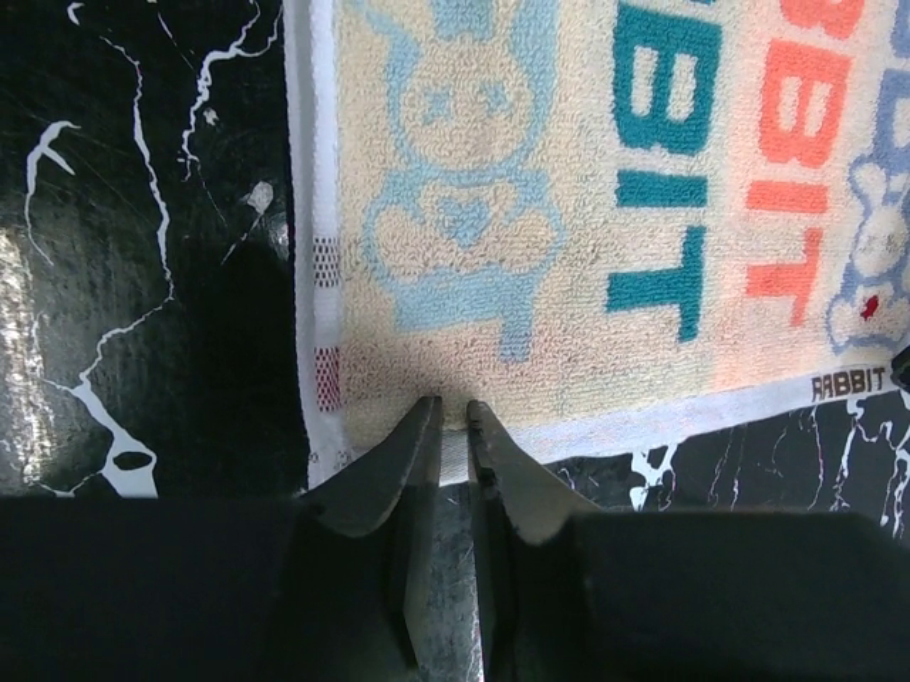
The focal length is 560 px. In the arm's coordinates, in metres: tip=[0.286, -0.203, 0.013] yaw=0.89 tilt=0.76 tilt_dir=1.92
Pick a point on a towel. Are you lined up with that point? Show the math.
Towel: at (612, 220)
Going straight down, the gripper lands at: (447, 415)
Offset right in the picture ≈ 0.050 m
Offset up in the picture ≈ 0.052 m
Picture right, in the arm's axes = (cos(yaw), sin(yaw)) = (cos(0.89), sin(0.89)) = (0.629, 0.777)
Picture up, in the arm's axes = (-sin(yaw), cos(yaw)) = (-0.777, 0.629)
Move = offset right · picture right + offset up · picture up = 0.050 · (0.629, 0.777) + 0.052 · (-0.777, 0.629) = (-0.009, 0.072) m
New position = tip + move = (0.286, -0.203) + (-0.009, 0.072) = (0.277, -0.131) m
Distance to move = √((-0.009)² + 0.072²) = 0.073 m
Lined up (within 0.02 m)? 0.073 ≥ 0.02, so no
